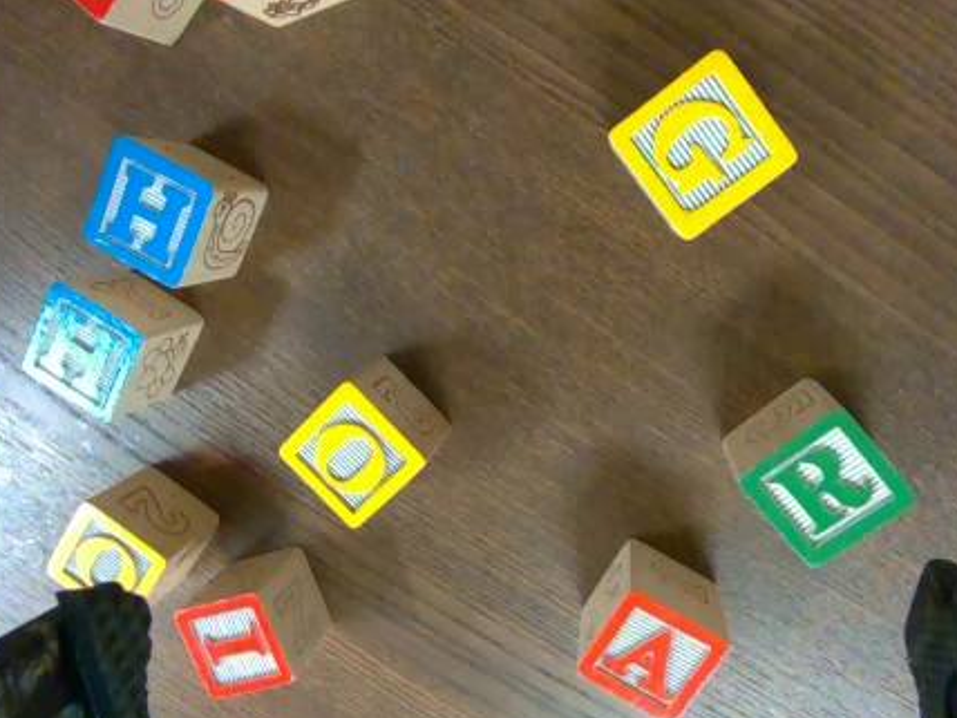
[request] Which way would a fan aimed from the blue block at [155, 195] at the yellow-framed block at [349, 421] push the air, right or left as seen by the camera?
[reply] Right.
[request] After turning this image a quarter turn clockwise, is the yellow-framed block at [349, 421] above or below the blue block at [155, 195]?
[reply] Below.
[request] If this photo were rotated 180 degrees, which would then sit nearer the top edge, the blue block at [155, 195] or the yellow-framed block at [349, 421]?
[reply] The yellow-framed block.
